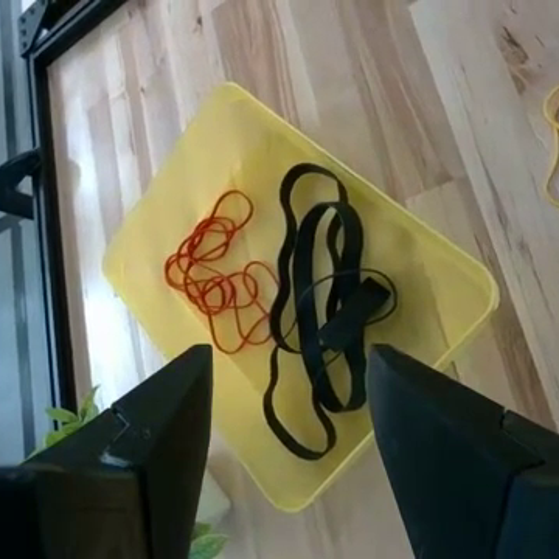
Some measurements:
Estimate how far the shallow translucent yellow plastic bin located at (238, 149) sits to the left or right of the gripper tips.
(a) 24 mm left
(b) 24 mm right
(a) 24 mm left
Based on the wrist camera, what up or down move of the end effector aligns it with the shallow translucent yellow plastic bin? (Unit: mm)
17 mm up
